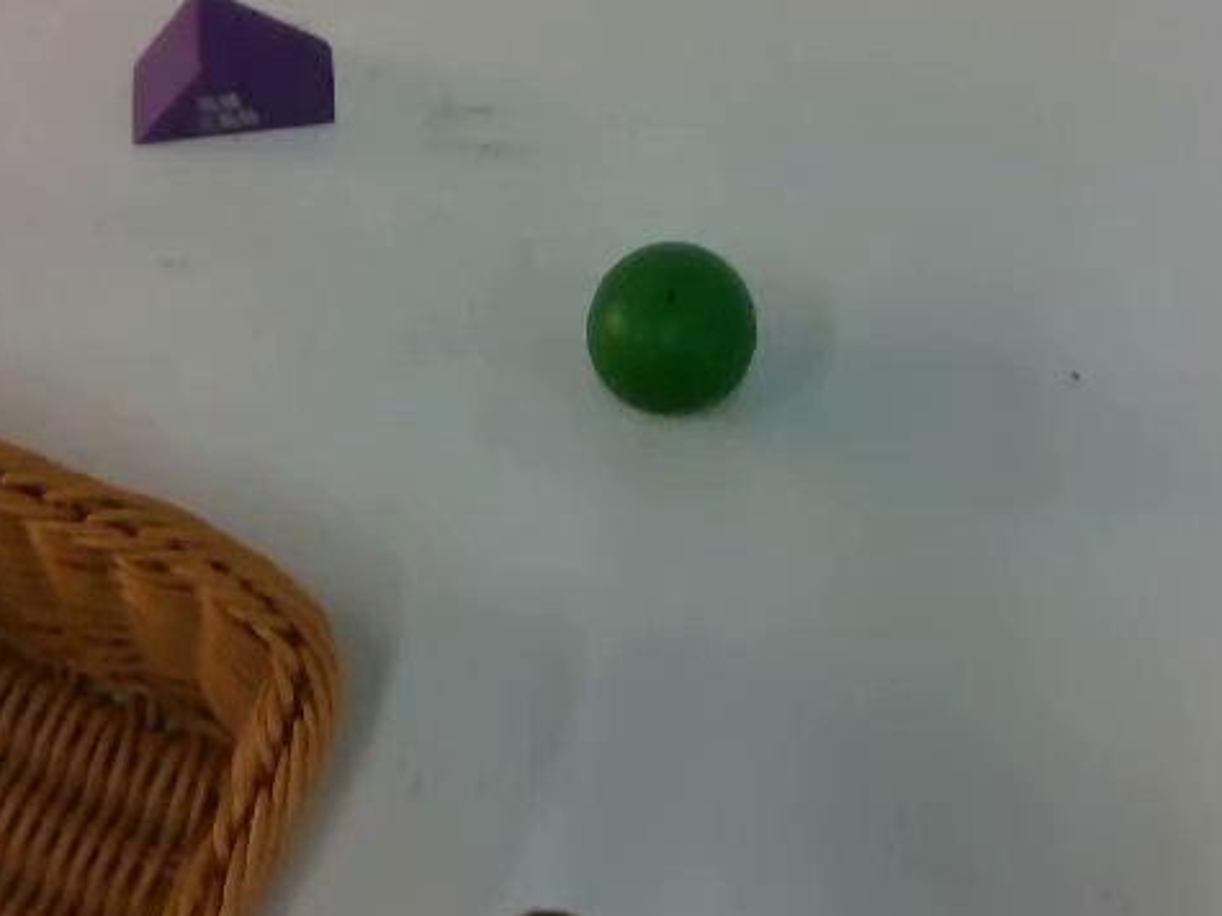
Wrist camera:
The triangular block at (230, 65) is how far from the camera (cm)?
44.2 cm
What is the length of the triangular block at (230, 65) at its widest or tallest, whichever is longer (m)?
0.058 m
